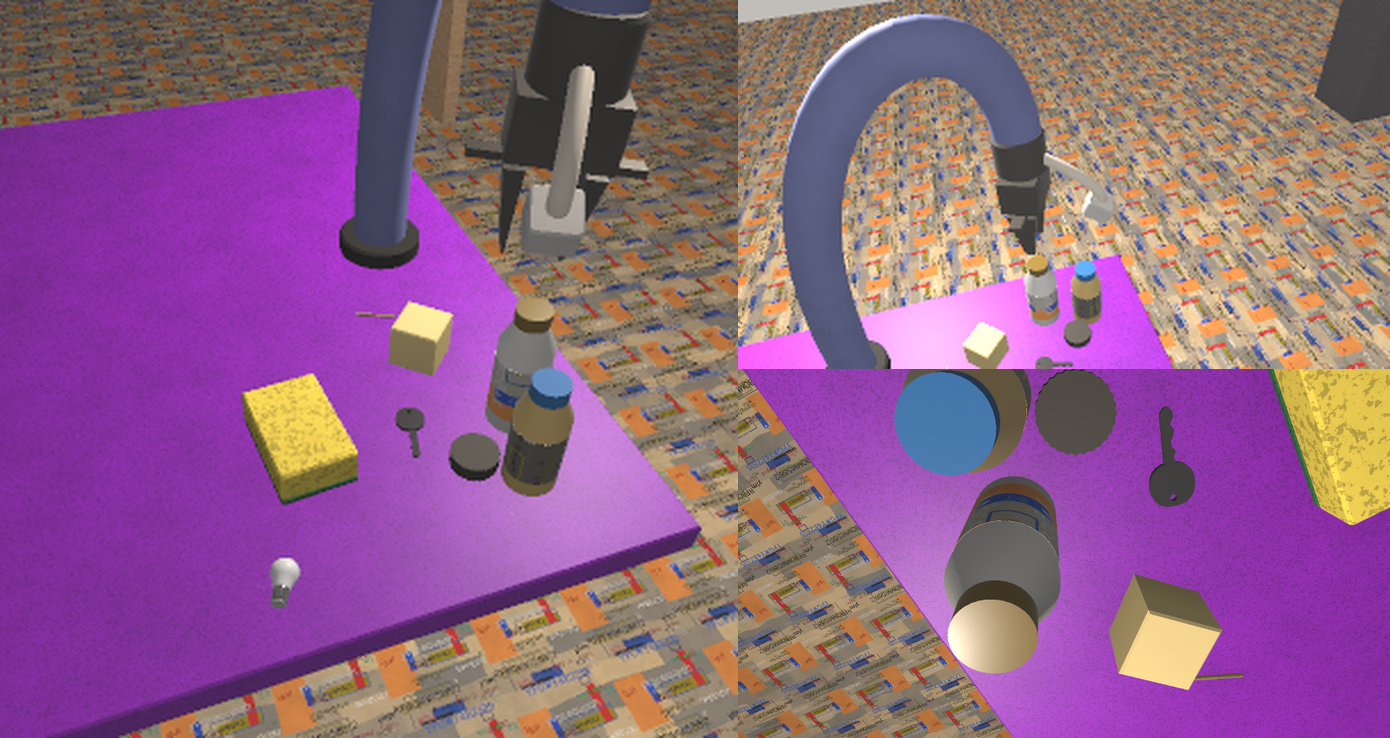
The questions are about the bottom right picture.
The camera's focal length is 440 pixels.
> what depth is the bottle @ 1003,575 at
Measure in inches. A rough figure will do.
Roughly 6 in.
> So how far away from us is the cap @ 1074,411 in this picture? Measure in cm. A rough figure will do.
Roughly 22 cm.
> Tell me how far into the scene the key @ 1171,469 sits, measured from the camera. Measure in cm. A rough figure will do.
Roughly 24 cm.
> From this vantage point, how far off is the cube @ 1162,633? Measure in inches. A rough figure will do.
Roughly 9 in.
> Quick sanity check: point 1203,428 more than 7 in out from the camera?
Yep.
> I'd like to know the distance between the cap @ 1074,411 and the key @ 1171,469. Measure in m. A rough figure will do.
Roughly 0.06 m.
